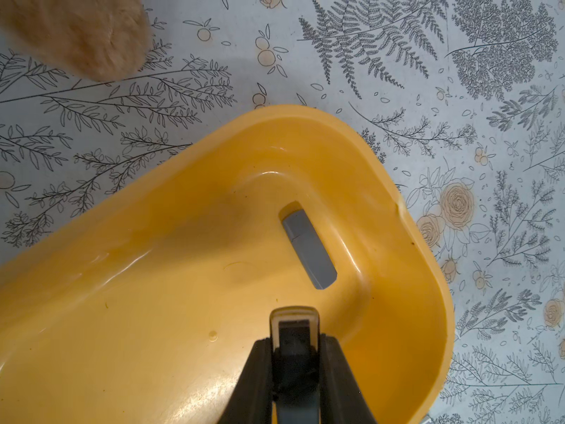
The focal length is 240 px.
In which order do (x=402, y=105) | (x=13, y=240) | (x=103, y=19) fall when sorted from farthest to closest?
1. (x=402, y=105)
2. (x=13, y=240)
3. (x=103, y=19)

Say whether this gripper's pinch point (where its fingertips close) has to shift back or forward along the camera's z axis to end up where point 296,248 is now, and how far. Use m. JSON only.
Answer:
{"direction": "forward", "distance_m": 0.065}

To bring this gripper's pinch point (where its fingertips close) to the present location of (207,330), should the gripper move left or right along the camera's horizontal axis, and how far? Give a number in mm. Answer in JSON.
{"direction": "left", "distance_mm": 51}

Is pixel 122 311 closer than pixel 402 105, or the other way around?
pixel 122 311

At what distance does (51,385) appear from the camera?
133 millimetres

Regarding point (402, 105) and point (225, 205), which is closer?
point (225, 205)

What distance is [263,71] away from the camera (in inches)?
6.55

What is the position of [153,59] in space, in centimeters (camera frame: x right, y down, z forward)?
(-7.9, -8.8, 15.0)

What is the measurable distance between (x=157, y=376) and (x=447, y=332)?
0.17 metres

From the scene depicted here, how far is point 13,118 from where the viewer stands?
0.13 meters

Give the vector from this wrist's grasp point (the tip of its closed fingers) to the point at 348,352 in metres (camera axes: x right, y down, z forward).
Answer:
(0.044, 0.045, 0.077)

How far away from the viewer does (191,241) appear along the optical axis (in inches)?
5.95

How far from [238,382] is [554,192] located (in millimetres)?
343

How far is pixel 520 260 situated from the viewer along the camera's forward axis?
8.77 inches

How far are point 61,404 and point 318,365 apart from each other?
0.15 m

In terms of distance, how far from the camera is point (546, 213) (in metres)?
0.23

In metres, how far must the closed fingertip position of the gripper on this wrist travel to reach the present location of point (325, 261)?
0.08

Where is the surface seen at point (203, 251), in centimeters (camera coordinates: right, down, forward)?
(-5.0, 2.3, 15.2)

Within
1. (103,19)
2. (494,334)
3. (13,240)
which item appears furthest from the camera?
(494,334)

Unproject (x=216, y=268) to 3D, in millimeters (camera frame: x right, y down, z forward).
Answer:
(-42, 34, 154)

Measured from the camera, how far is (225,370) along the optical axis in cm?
15.4

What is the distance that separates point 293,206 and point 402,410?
13.2 centimetres

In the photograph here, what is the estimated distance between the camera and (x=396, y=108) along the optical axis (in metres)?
0.19

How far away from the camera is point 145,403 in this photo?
5.64 inches

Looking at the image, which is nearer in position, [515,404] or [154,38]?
[154,38]

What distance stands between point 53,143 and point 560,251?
0.43m

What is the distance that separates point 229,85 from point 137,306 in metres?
0.14
